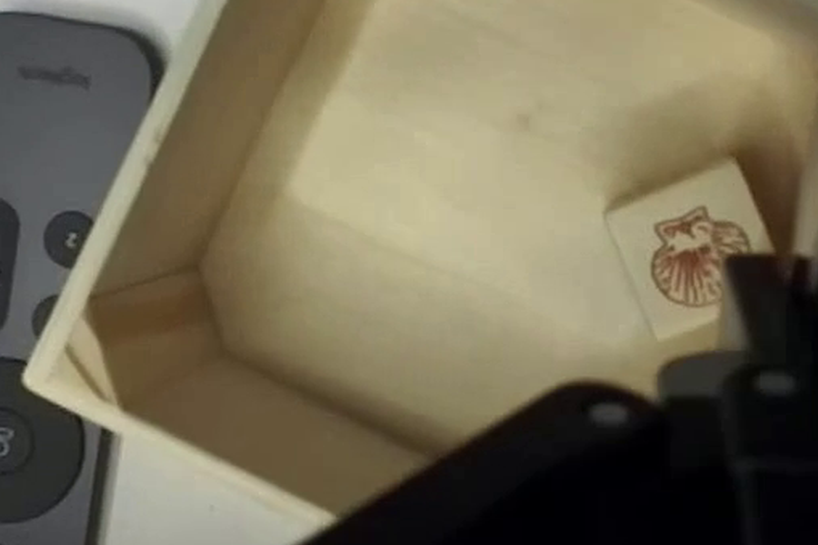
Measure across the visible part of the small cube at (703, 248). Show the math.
Physical size ~ 3.0 cm
Edge pixels: (630, 280), (764, 222)
Apparent size = sqrt((764 - 630)**2 + (280 - 222)**2) = 146 px
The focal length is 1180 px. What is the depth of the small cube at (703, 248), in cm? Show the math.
Depth = focal length * physical size / apparent size = 1180 * 3.0 / 146 = 24.2 cm
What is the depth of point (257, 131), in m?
0.269
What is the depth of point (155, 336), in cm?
24.2
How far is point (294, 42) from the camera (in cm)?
26.3
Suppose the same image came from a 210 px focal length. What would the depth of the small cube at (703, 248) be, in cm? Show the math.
Depth = focal length * physical size / apparent size = 210 * 3.0 / 146 = 4.3 cm
